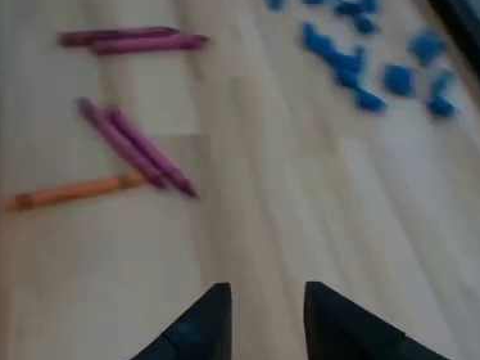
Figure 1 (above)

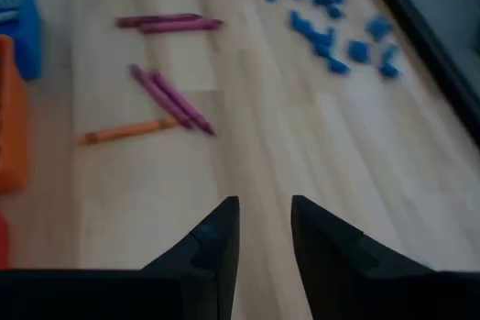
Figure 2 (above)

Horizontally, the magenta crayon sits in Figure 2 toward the left.
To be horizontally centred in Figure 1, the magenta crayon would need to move right.
